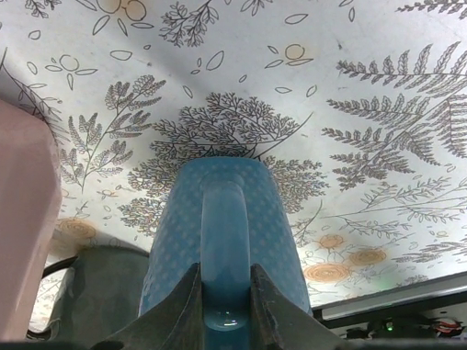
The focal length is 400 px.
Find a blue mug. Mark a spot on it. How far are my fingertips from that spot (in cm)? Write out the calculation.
Where the fingertips would meet: at (226, 270), depth ≈ 14.9 cm
Blue mug: at (223, 228), depth ≈ 12.7 cm
Forward = object depth − fingertip depth = 12.7 − 14.9 = -2.2 cm
Right of the fingertips ≈ -0.1 cm
Down from the fingertips ≈ -1.6 cm
Total distance = √(forward² + right² + down²) = √((-2.2)² + (-0.1)² + (-1.6)²) = 2.7 cm
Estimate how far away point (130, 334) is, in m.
0.08
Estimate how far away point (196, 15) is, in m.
0.14
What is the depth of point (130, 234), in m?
0.30
